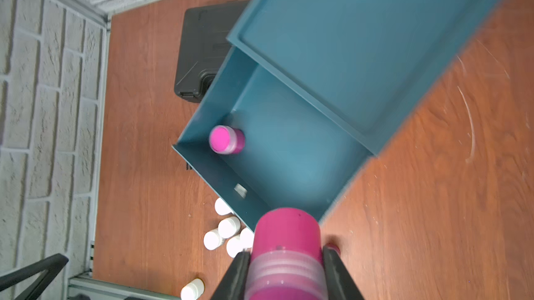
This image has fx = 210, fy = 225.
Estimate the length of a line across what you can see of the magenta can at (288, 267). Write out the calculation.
Real size ~ 2.6 cm
Edges: (248, 272), (322, 264)
Size in the image = sqrt((322 - 248)**2 + (272 - 264)**2) = 74 px
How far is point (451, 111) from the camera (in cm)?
34.6
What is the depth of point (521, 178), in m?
0.314
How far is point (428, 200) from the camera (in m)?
0.345
